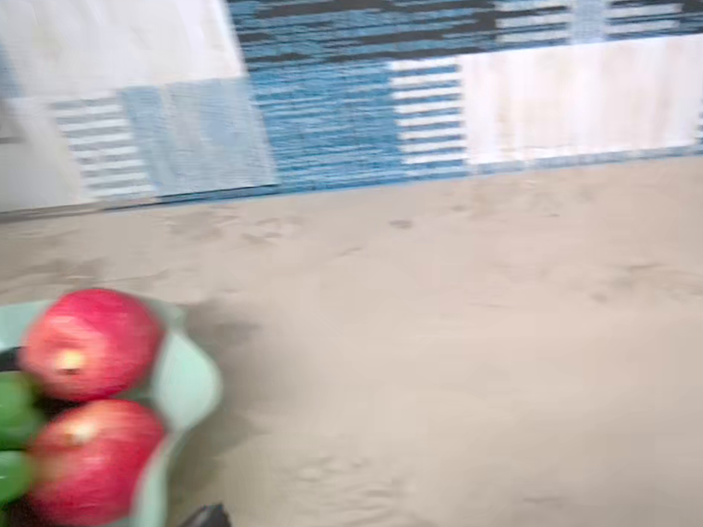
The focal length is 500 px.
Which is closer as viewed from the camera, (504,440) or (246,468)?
(504,440)

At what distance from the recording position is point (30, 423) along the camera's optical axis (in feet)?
0.961

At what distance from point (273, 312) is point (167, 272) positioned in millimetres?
124

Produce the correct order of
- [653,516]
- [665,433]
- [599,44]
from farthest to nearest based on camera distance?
[599,44] → [665,433] → [653,516]

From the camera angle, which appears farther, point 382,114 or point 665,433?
point 382,114

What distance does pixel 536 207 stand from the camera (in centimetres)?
44.5

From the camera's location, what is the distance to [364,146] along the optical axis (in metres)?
0.556

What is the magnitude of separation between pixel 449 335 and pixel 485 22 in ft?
0.961

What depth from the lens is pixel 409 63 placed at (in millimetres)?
500

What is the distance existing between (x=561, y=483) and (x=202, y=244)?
376mm

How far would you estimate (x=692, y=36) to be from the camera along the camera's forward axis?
16.88 inches

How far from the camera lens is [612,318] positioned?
32.6cm

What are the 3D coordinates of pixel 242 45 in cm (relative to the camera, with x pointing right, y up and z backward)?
(-9.7, 19.6, -52.3)

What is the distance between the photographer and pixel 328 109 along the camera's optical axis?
54.1 centimetres

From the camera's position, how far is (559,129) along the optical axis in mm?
504

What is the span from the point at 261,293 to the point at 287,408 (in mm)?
120

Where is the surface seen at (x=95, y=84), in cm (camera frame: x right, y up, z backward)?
(-23.9, 16.5, -57.2)

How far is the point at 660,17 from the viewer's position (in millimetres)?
427

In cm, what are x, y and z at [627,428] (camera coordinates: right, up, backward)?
(15.8, -9.0, -26.4)

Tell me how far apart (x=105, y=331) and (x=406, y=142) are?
338mm

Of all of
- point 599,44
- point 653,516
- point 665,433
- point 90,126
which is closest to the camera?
point 653,516

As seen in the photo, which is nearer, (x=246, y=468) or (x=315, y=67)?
(x=246, y=468)

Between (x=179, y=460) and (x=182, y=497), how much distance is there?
2.4 centimetres
